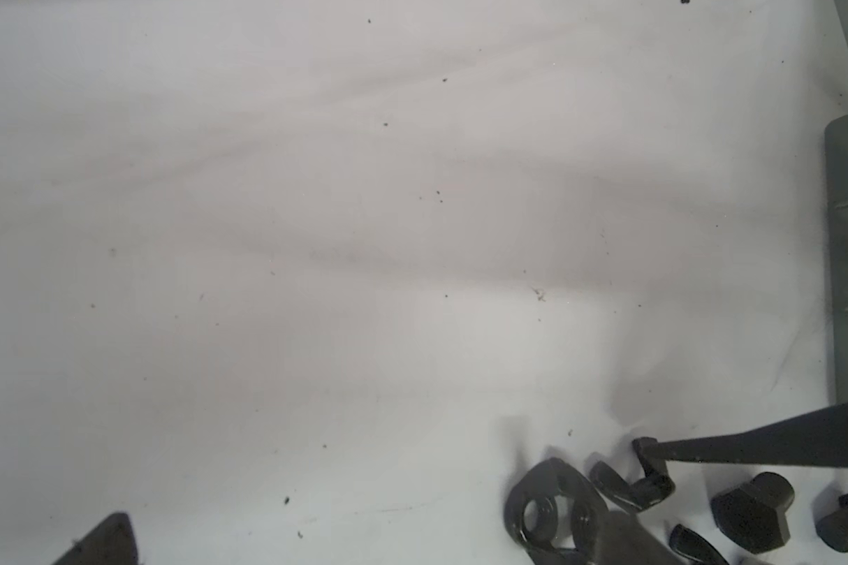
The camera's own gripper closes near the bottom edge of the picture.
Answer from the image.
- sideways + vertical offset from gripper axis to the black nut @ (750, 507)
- 16.6cm right; 8.9cm down
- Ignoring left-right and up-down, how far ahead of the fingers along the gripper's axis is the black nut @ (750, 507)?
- 7.7cm
